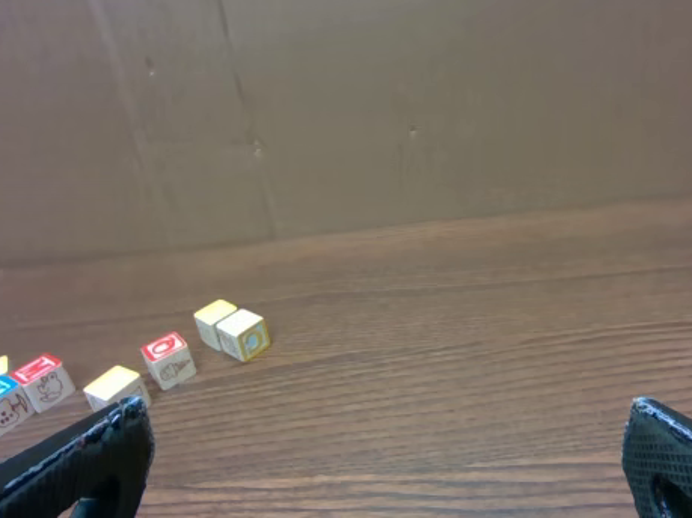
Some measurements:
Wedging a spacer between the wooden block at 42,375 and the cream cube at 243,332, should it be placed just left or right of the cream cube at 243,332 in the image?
left
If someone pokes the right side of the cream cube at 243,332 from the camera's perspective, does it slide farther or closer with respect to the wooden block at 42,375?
closer
